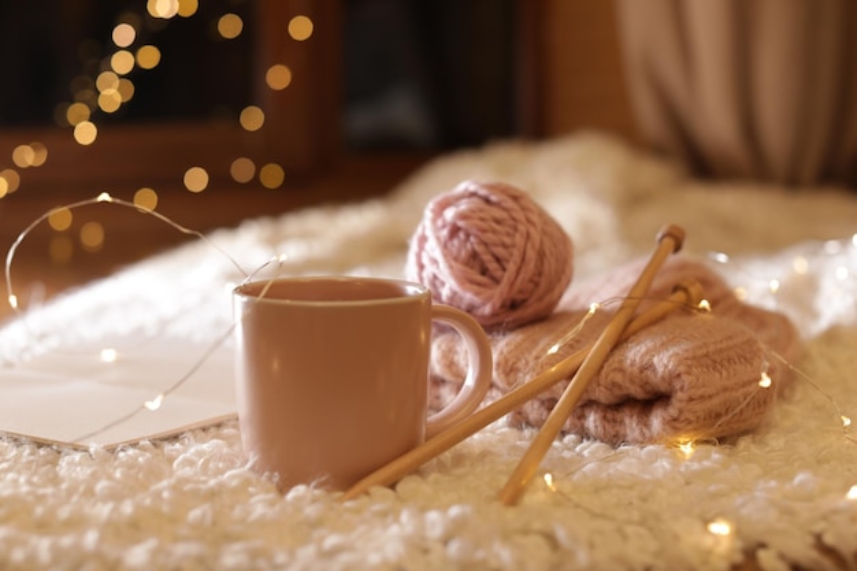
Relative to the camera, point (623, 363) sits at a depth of 73.2 centimetres.
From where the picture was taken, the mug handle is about 71.4 centimetres away.
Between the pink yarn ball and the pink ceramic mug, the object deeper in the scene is the pink yarn ball.
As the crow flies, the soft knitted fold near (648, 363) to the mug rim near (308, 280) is 16.3 centimetres.
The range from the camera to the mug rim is 71.4 centimetres.
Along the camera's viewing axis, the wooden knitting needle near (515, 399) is 70.9 centimetres out.
